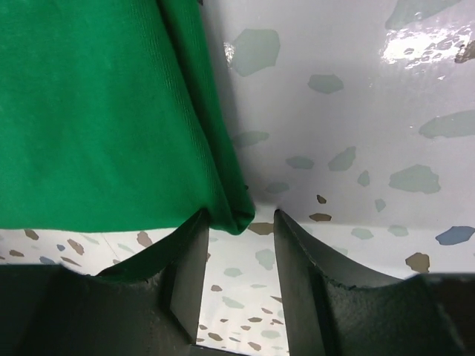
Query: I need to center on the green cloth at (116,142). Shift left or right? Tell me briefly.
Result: Pretty sure it's left.
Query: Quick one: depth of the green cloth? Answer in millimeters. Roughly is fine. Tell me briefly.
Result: Roughly 128 millimetres from the viewpoint.
